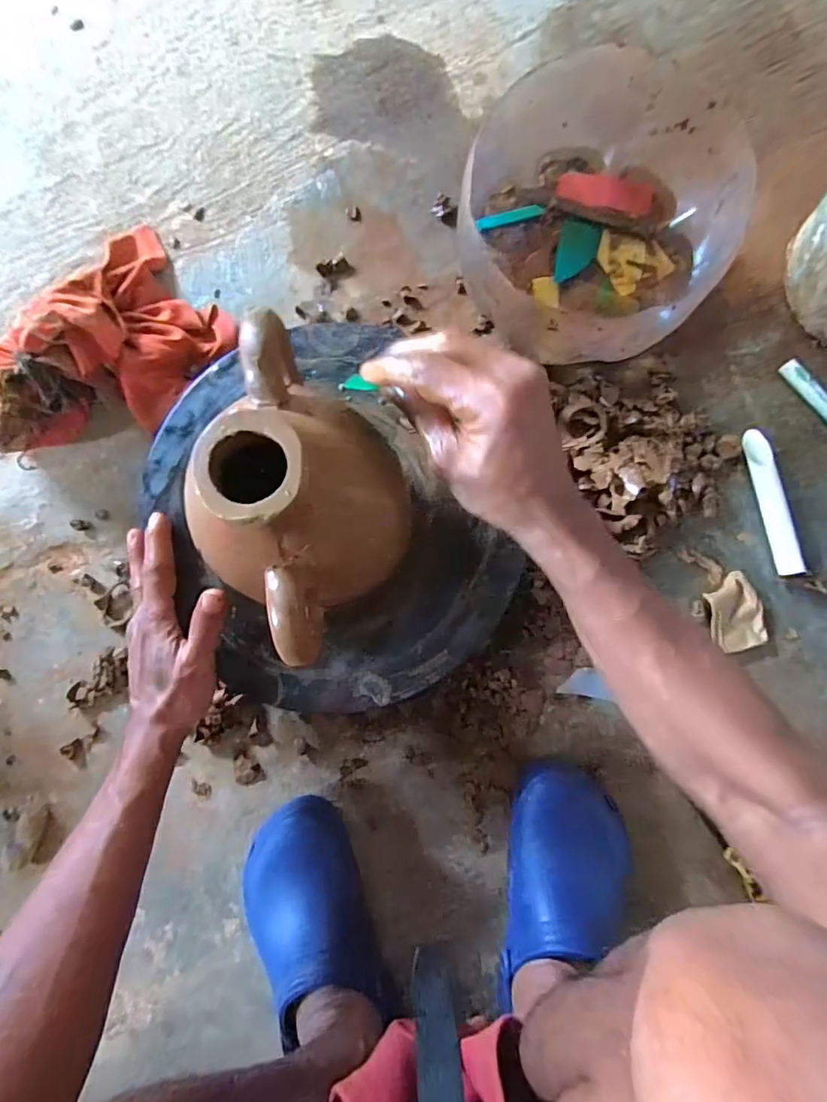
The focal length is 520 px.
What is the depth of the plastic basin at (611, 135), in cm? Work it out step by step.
Opposite edges: (605, 44), (605, 362)
Real size ~ 30.8 cm
Size in the image = 362 - 44 = 318 px
Distance = focal length * real size / size in the image = 520 * 30.8 / 318 = 50.4 cm
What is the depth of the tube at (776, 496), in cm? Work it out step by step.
Opposite edges: (751, 428), (793, 577)
Real size ~ 15.7 cm
Size in the image = sqrt((793 - 751)**2 + (577 - 428)**2) = 155 px
Distance = focal length * real size / size in the image = 520 * 15.7 / 155 = 52.7 cm
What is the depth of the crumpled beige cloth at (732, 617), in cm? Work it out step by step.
Opposite edges: (729, 572), (745, 652)
Real size ~ 8.2 cm
Size in the image = sqrt((745 - 729)**2 + (652 - 572)**2) = 82 px
Distance = focal length * real size / size in the image = 520 * 8.2 / 82 = 52.0 cm
